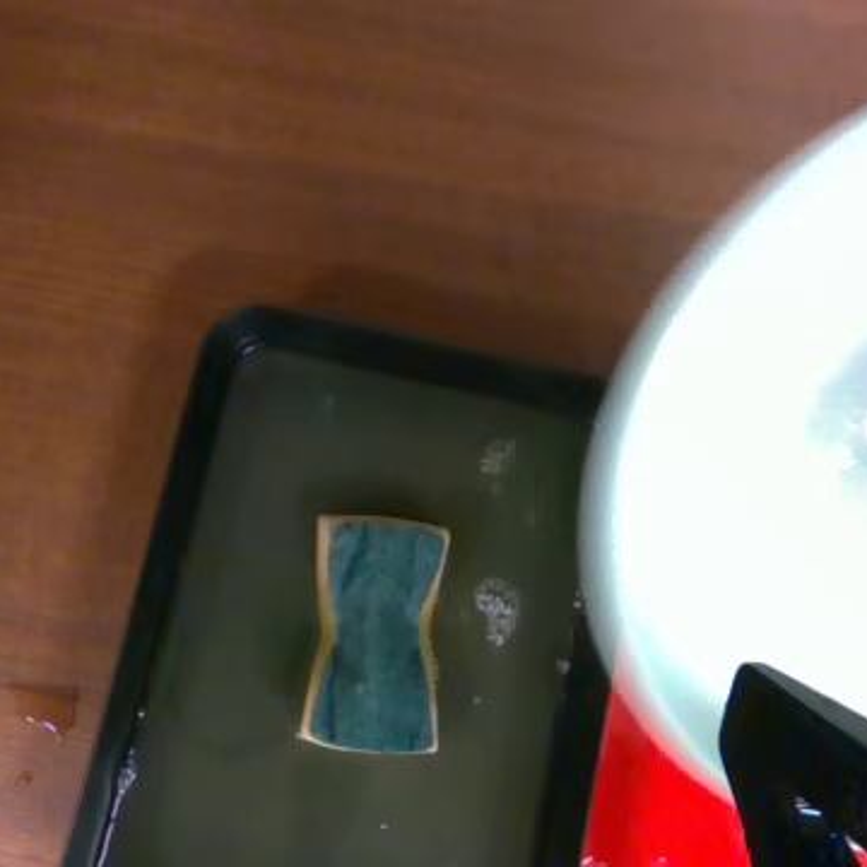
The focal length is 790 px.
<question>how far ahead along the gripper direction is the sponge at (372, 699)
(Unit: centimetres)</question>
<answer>Approximately 15.9 cm.</answer>
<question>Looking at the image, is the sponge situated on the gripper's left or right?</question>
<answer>Confirmed: right.</answer>
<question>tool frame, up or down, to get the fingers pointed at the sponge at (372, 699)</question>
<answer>Move the gripper down.</answer>
